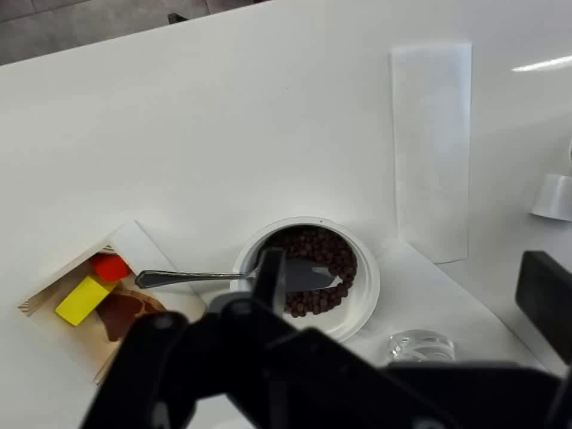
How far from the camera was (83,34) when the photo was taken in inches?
50.26

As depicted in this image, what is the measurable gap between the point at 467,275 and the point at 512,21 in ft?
0.912

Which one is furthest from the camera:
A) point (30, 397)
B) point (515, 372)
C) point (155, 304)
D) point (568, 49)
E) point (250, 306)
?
point (30, 397)

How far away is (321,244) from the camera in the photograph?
489mm

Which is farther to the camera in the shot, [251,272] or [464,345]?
[464,345]

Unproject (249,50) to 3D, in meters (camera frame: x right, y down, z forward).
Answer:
(-0.035, -0.164, 0.440)

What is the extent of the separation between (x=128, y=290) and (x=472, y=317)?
1.343 feet

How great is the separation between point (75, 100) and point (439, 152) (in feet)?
1.256

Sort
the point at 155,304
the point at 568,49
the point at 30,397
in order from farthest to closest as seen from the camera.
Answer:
1. the point at 30,397
2. the point at 155,304
3. the point at 568,49

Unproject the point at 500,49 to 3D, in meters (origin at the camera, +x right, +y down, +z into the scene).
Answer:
(0.215, -0.165, 0.425)

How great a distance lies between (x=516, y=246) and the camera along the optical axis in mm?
491

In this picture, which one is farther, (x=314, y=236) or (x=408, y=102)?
(x=314, y=236)

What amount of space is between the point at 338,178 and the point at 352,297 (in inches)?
5.31

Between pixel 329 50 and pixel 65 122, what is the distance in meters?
0.283

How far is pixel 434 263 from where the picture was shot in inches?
19.82

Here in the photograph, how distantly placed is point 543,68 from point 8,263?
0.625 meters

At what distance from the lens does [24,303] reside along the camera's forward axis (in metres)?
0.469

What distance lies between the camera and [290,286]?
49.0 centimetres

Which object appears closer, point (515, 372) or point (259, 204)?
point (515, 372)

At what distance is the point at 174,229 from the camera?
50.7 centimetres

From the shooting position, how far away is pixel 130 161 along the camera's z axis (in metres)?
0.484

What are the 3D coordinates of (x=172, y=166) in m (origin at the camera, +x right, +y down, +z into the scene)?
(-0.122, -0.052, 0.483)

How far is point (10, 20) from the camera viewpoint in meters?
1.281
